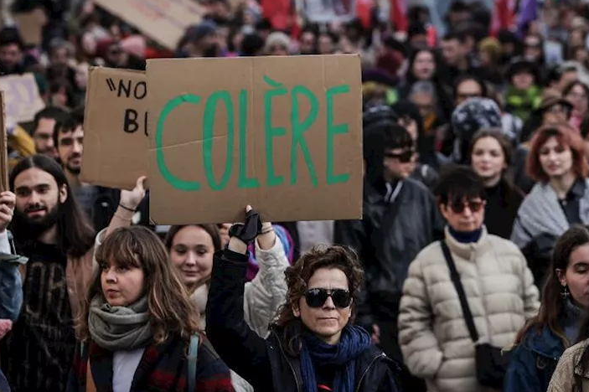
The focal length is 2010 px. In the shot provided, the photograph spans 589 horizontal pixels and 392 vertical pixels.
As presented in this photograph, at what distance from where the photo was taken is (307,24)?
78.6 feet

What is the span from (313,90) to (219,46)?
1210cm

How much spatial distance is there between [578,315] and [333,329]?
1035 millimetres

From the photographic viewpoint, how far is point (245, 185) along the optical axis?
19.6ft

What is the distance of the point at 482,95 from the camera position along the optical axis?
13.1 metres

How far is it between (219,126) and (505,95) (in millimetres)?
9582

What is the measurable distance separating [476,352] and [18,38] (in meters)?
10.6

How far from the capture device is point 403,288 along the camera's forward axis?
8.64m

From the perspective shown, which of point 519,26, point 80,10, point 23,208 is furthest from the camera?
point 80,10

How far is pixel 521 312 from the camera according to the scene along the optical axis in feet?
27.4

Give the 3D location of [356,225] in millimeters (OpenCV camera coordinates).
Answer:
(289, 139, 9381)

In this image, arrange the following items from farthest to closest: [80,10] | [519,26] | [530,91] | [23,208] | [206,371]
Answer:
[80,10] > [519,26] > [530,91] > [23,208] > [206,371]

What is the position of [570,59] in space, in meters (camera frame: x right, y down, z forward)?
(2.74, -1.36, 19.90)

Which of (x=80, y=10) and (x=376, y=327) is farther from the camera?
(x=80, y=10)

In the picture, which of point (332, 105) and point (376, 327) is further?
point (376, 327)

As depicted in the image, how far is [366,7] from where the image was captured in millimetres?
25436

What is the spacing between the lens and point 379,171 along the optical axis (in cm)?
949

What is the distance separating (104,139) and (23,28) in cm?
1505

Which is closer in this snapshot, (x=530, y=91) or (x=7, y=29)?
(x=530, y=91)

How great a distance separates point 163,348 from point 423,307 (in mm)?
2277

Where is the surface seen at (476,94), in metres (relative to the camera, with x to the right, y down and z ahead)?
(1.17, -0.65, 12.93)

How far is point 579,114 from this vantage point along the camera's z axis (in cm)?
1306

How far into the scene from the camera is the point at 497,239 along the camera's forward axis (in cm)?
842
